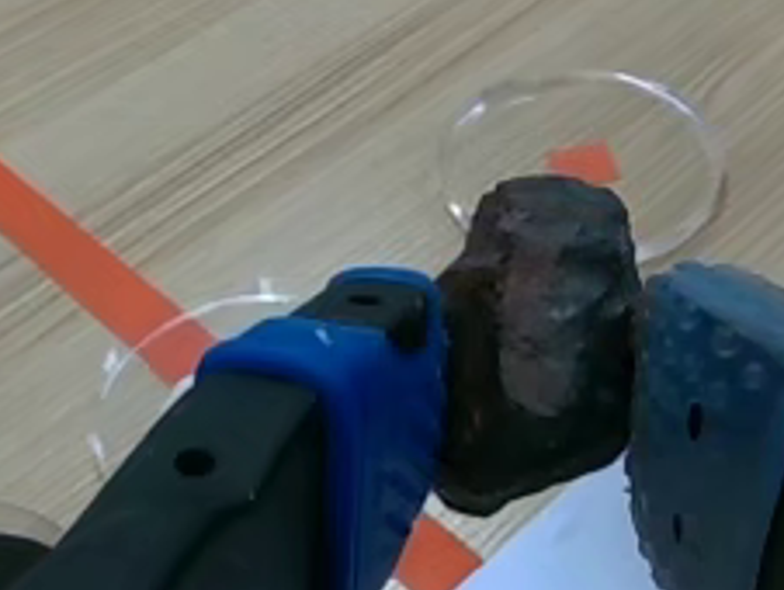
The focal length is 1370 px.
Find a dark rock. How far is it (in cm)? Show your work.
Pixel: (546, 282)
Opposite edges: (537, 492), (542, 179)
Apparent size = sqrt((542 - 537)^2 + (492 - 179)^2) = 313 px
Real size: about 3.6 cm
Depth = focal length * real size / apparent size = 1370 * 3.6 / 313 = 15.8 cm
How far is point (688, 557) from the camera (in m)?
0.14
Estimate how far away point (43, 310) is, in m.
0.41
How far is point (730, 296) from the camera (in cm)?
13.6
